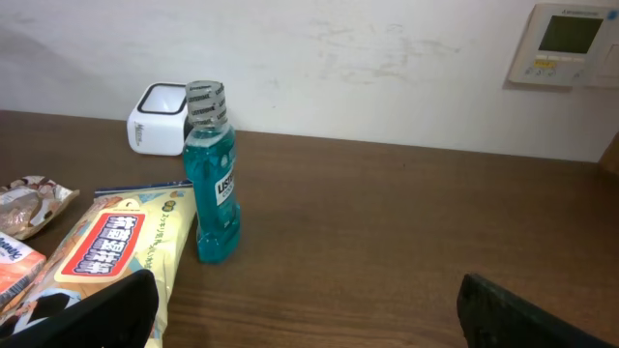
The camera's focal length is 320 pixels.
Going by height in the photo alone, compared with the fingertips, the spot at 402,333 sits lower.
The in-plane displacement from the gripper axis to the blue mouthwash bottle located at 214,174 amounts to 0.083 meters left and 0.045 meters down.
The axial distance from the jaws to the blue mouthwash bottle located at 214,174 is 0.178 meters.
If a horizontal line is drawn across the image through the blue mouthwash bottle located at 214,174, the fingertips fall below it.
